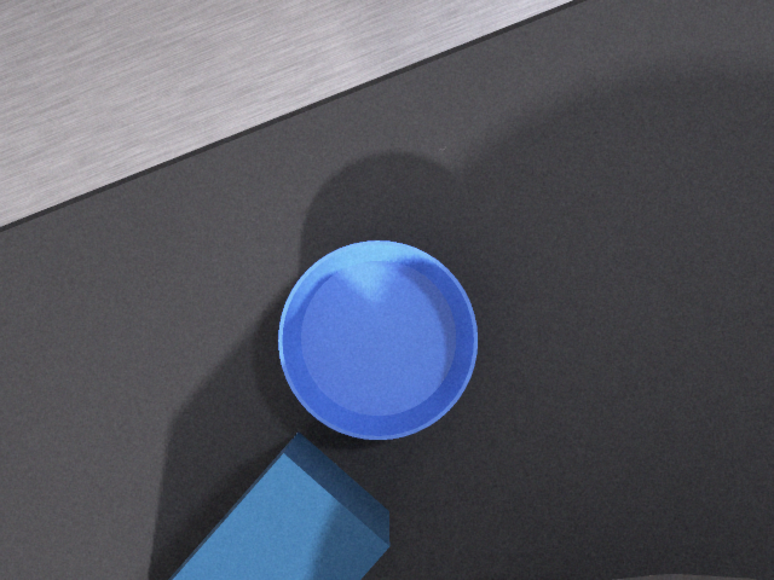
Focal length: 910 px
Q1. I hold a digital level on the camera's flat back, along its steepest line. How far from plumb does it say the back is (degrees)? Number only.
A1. 89

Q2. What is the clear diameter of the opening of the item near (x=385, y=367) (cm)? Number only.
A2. 5

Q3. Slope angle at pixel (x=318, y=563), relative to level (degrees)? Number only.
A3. 0

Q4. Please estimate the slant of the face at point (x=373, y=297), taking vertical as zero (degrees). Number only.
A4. 90

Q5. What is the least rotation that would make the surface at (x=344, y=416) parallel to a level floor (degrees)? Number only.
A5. 70

